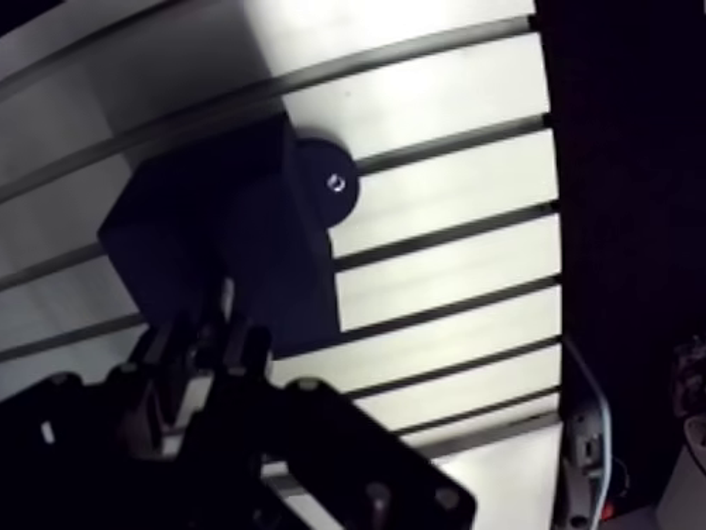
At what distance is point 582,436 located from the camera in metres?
0.381

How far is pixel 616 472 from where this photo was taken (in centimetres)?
220.9

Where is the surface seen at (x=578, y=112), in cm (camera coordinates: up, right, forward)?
(38.7, 57.7, 124.8)

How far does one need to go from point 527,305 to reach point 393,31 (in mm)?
179

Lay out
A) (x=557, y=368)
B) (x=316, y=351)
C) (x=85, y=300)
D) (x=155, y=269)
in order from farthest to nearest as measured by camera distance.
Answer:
1. (x=557, y=368)
2. (x=316, y=351)
3. (x=85, y=300)
4. (x=155, y=269)

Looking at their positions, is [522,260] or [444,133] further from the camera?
[522,260]

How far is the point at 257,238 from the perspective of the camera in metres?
0.194

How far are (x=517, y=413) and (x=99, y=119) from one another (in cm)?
33.2

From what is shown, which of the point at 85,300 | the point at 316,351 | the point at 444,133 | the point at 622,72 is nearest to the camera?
the point at 444,133

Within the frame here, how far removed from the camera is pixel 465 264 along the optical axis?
0.294m

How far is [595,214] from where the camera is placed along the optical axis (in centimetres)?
142.6

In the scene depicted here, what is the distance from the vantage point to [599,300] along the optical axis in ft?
5.291

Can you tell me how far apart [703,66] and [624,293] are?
765 millimetres

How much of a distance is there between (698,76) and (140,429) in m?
1.599

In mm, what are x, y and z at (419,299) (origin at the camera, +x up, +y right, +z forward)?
(-19, 37, 304)

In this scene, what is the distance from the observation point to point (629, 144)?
1.312 meters

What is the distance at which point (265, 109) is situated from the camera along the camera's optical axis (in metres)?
0.236

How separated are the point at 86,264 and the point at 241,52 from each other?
14.3 centimetres

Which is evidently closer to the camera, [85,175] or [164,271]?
[164,271]

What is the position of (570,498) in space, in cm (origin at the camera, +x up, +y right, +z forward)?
(-20.7, 20.0, 42.7)

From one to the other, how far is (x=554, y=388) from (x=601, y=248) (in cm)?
128.2

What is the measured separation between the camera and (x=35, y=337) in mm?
294

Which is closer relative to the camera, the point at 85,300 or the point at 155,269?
the point at 155,269
